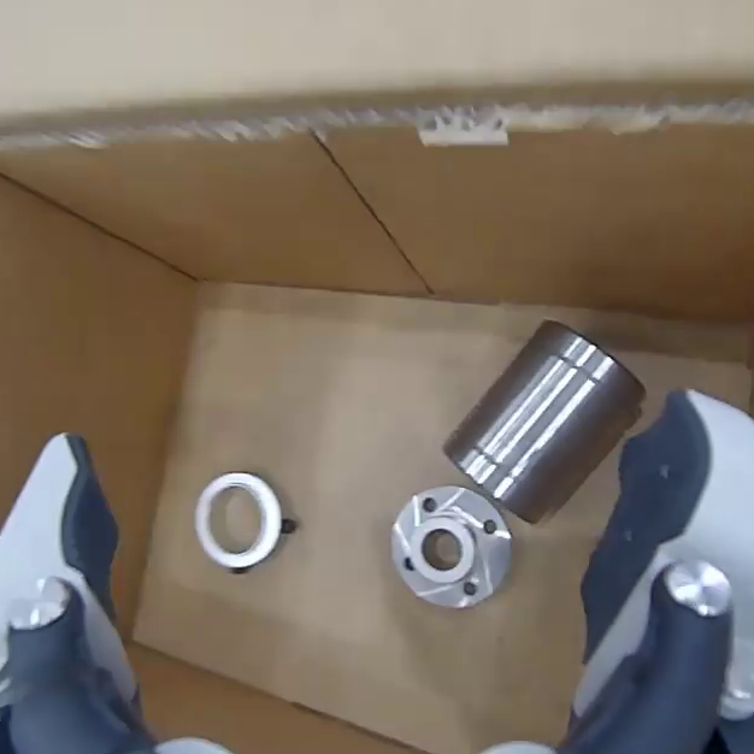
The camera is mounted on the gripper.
width across the silver flange disc seen at 452,540: 5.6 cm.
estimated depth of the cardboard box: 10.8 cm.
the silver flange disc seen at 452,540 camera distance: 27.3 cm.
